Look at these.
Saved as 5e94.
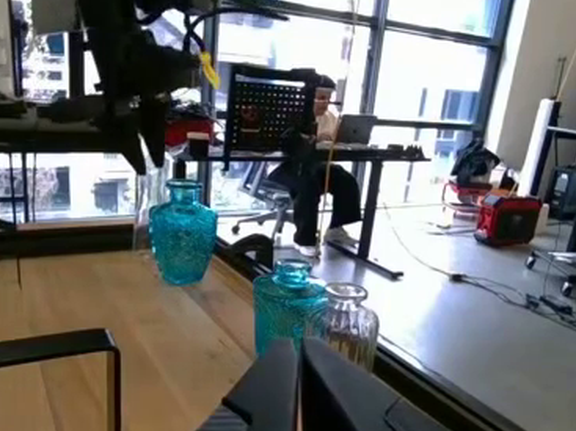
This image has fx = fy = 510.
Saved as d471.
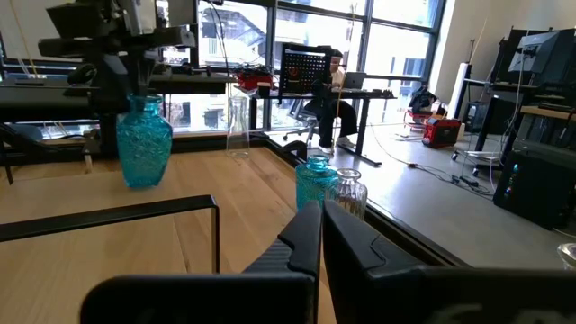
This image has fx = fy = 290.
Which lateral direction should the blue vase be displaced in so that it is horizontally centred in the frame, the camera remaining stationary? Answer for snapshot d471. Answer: right
